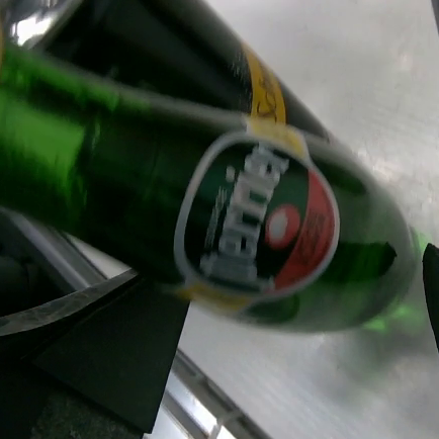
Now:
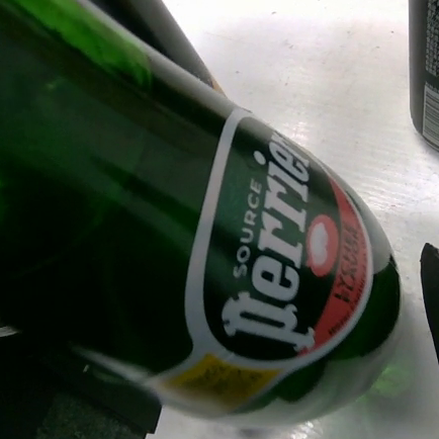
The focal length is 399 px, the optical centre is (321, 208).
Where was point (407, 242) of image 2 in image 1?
[425, 202]
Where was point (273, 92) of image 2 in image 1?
[333, 49]
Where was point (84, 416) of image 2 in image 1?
on the gripper
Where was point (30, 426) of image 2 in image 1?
on the gripper
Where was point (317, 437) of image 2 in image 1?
[326, 346]
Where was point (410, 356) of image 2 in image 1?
[409, 299]
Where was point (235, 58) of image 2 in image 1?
[305, 12]
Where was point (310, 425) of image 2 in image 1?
[322, 337]
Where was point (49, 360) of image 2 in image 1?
on the gripper
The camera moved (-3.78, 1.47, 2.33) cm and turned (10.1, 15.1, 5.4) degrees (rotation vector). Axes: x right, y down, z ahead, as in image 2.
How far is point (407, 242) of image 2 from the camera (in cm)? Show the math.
Same point in image 1: (425, 202)
Lens distortion: small
Corrected for the turn = (425, 202) rotated by (-10.1, -15.1, -5.4) degrees = (320, 268)
Disparity in x = 320 - 407 = -87 px
Pixels from centre = 320 - 321 = -1 px
Depth = (focal length * move right - pixels from centre * move ahead) / disparity = (399 * (-3.78) - (-1) * 2.33) / (-87) = (-1508.22 - (-2.33)) / (-87) = -1505.89 / (-87) = 17.3 cm
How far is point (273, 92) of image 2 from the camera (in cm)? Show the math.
Same point in image 1: (333, 49)
Lens distortion: small
Corrected for the turn = (333, 49) rotated by (-10.1, -15.1, -5.4) degrees = (217, 127)
Disparity in x = 217 - 273 = -56 px
Pixels from centre = 217 - 321 = -104 px
Depth = (focal length * move right - pixels from centre * move ahead) / disparity = (399 * (-3.78) - (-104) * 2.33) / (-56) = (-1508.22 - (-242.32)) / (-56) = -1265.9 / (-56) = 22.6 cm
